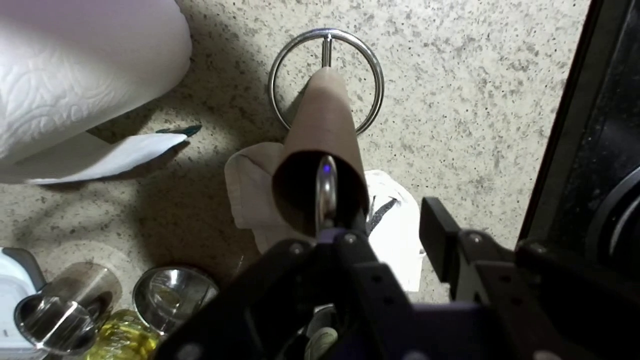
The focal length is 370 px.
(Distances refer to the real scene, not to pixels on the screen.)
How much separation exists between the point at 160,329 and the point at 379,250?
34.8 cm

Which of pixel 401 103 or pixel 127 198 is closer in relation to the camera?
pixel 401 103

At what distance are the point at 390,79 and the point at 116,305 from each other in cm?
50.9

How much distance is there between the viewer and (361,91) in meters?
0.432

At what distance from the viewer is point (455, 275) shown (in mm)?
130

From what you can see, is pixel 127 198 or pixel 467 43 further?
pixel 127 198

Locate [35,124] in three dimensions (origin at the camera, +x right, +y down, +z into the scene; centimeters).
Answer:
(-15.3, -3.0, 19.6)

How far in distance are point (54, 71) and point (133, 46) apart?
0.091m

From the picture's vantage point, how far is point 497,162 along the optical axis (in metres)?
0.465

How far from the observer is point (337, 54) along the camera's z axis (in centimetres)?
41.6

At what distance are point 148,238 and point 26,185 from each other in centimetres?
16.6

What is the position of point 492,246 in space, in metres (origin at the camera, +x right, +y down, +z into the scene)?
(0.057, 0.022, 0.123)

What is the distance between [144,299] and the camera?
1.757 ft

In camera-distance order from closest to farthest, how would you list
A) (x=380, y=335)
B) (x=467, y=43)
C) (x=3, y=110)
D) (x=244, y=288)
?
(x=380, y=335) < (x=244, y=288) < (x=3, y=110) < (x=467, y=43)

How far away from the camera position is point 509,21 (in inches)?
15.75

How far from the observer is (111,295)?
0.523 meters

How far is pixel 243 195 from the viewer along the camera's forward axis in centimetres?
46.1

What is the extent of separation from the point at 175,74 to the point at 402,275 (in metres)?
0.377

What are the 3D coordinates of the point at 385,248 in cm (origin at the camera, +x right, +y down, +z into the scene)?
(7.9, 8.7, 46.7)

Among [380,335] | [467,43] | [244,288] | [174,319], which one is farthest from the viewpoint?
[174,319]

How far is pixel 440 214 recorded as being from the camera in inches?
5.80

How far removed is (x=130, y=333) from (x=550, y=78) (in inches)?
25.46

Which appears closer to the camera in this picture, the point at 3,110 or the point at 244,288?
the point at 244,288
